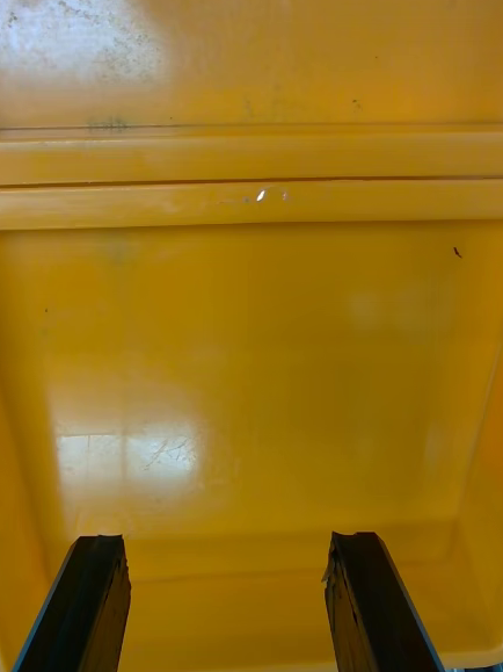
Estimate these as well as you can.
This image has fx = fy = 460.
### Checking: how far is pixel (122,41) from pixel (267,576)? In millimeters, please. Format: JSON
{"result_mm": 349}

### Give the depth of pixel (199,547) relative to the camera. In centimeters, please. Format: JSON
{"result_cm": 32.7}

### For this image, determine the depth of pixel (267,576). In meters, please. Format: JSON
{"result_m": 0.341}

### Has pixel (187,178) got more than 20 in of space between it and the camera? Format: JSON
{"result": false}

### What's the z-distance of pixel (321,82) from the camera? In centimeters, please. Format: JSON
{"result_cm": 21.4}

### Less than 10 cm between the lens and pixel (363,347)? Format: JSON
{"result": false}

